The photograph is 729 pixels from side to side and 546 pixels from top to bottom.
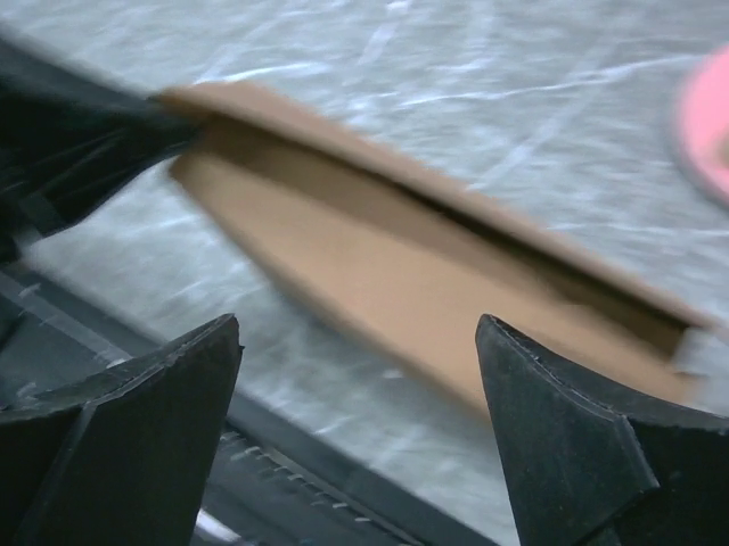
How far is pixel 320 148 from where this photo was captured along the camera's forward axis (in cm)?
20.9

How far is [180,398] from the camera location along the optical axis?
10.4 centimetres

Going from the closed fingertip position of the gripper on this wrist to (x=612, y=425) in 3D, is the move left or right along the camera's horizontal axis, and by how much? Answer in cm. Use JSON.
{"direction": "right", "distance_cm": 4.0}

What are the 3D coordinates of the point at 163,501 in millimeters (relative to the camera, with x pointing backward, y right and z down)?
(-96, -45, 50)

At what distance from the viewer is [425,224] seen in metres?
0.184

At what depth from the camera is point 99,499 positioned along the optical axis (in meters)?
0.074

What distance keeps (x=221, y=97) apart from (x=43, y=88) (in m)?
0.068

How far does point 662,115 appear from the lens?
1.374ft

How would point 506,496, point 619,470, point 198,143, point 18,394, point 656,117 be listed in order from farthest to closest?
1. point 656,117
2. point 18,394
3. point 506,496
4. point 198,143
5. point 619,470

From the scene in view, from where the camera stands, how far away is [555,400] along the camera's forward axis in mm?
84

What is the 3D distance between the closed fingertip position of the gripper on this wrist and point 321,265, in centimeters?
4.1

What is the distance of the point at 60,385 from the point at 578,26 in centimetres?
60.0

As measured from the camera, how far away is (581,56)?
44.2 cm

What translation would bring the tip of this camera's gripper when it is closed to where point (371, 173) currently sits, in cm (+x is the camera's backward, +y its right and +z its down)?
(-4.4, 0.5, -6.0)

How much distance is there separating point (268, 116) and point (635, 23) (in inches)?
17.38

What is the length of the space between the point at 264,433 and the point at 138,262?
0.653ft

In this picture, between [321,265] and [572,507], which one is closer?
[572,507]

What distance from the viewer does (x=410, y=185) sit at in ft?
0.607

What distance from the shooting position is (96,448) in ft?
0.240

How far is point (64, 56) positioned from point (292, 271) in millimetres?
496

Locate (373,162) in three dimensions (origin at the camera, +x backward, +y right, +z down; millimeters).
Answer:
(-186, 0, -45)

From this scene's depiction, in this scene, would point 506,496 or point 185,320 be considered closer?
point 506,496

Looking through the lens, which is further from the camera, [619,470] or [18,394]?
[18,394]

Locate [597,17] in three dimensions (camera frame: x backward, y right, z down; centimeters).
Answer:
(-45.4, 23.0, -26.0)

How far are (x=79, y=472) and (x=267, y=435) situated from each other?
319 mm

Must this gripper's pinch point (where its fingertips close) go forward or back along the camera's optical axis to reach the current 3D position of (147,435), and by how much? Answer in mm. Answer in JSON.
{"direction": "back", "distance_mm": 60}

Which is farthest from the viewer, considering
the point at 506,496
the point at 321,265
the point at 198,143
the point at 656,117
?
the point at 656,117
